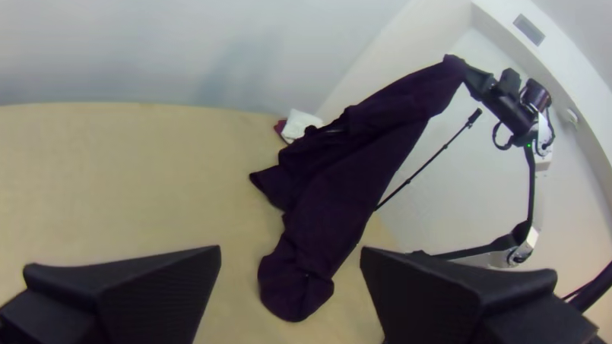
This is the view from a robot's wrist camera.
1. Work out how far the point at (187, 79) is from the camera's viewpoint. I need it in cm. Just the number.
70.8
2. Work out how far the point at (260, 329) is from the camera's viewpoint. I need it in cm. Just the number.
35.0
3. Work out how far the point at (463, 223) is from the camera's viewpoint. I need it in cm. Just the number.
168.1
4. Work out how far the point at (378, 54) is from the camera's viewpoint. I need it in cm. Just the number.
124.8
5. Work out how far the point at (88, 172) is from the camera's viewpoint. I need it in cm. Just the number.
32.7
